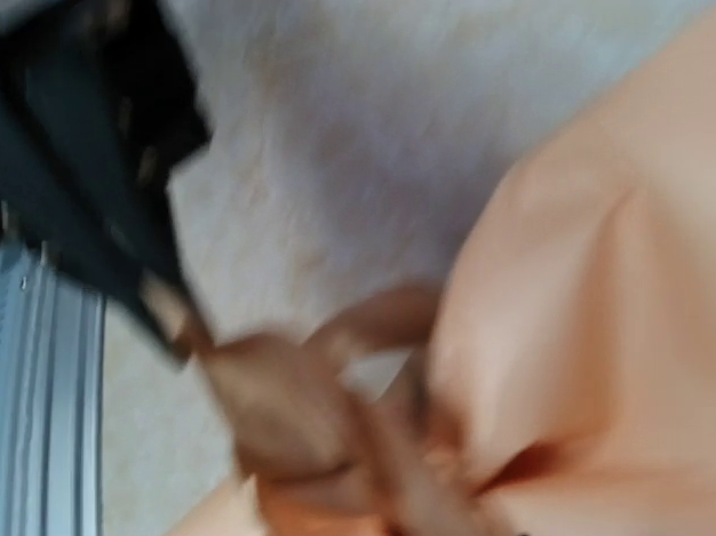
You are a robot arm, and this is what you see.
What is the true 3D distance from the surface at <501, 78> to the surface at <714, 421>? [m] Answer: 0.212 m.
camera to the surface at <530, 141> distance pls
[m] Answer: 0.261 m.
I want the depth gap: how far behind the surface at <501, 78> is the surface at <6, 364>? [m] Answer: 0.077 m.
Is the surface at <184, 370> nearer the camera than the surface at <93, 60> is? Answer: No.
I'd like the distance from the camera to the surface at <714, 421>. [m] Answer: 0.119 m.
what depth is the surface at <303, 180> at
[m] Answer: 0.314 m.
